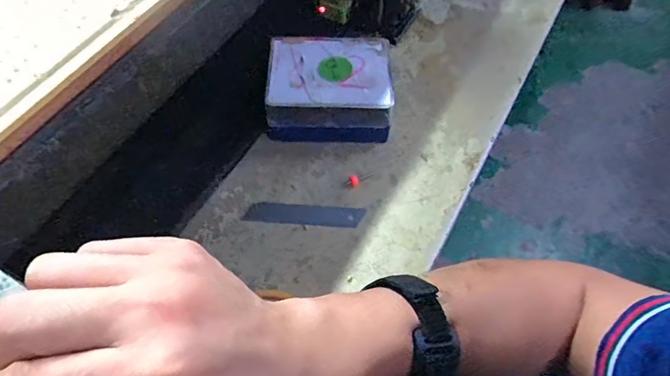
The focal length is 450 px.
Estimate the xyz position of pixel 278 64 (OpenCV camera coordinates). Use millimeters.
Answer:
(-49, -107, 391)

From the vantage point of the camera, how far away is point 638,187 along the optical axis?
348 mm

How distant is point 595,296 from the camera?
0.311 meters

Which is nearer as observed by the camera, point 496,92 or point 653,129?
point 653,129

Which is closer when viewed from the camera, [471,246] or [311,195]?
[311,195]

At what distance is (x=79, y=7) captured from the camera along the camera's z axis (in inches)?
9.44

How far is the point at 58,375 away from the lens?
15.3cm

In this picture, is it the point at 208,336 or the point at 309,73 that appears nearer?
the point at 208,336

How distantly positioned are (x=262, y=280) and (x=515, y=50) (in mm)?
348

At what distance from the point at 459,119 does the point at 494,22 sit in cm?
15.1

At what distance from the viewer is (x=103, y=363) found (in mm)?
155

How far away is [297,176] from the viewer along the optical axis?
395 millimetres

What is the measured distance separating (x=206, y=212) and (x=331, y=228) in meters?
0.104

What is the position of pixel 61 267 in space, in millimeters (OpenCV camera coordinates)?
(-107, 31, 177)

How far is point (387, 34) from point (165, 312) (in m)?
0.347

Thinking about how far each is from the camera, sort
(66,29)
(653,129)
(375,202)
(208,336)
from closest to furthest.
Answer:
(208,336), (66,29), (653,129), (375,202)

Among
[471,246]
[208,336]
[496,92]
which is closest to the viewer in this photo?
[208,336]

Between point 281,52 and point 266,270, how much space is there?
19.0 centimetres

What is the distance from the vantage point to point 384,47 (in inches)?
15.82

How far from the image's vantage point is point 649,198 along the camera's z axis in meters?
0.351

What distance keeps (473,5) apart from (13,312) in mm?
507

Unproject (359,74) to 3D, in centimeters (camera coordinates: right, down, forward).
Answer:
(2.1, -9.7, 38.6)

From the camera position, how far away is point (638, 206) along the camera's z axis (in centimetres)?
37.6
